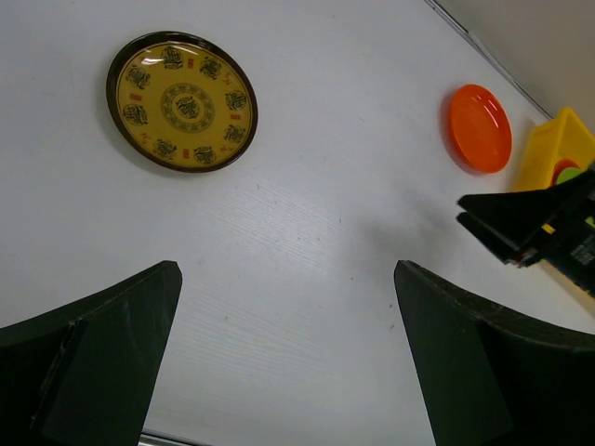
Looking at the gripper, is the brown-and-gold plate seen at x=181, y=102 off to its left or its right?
left
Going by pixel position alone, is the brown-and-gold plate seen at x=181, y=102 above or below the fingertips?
above
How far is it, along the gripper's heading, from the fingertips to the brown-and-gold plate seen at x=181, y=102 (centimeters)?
roughly 25.7 cm
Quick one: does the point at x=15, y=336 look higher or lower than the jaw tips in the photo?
lower
